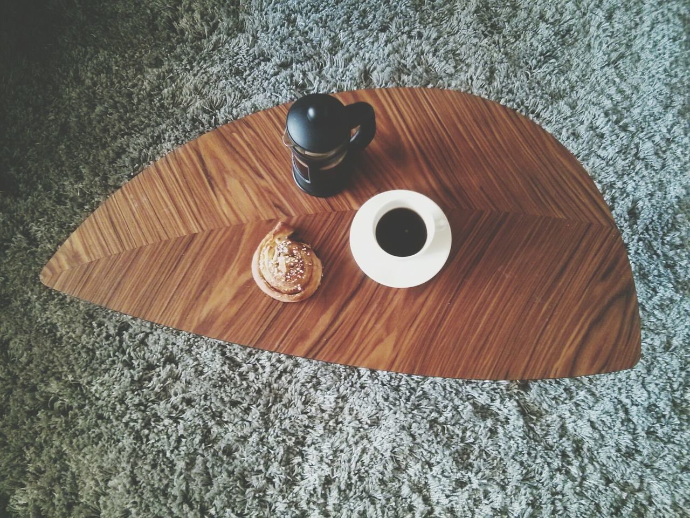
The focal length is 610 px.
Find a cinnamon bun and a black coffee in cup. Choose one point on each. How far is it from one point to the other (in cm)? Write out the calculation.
Cinnamon bun: at (285, 266), depth ≈ 91.7 cm
Black coffee in cup: at (401, 232), depth ≈ 90.4 cm
Difference in the image plane ≈ 18.1 cm
Depth difference = 91.7 − 90.4 = 1.3 cm
Straight-line distance = √(difference in the image plane² + depth difference²) = √(18.1² + 1.3²) = 18.1 cm
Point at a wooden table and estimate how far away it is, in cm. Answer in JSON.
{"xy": [442, 325], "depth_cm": 96.5}
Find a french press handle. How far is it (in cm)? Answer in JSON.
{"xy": [364, 124], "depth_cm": 84.7}
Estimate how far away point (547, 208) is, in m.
0.992
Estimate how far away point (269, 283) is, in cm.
95.0
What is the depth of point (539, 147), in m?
1.003
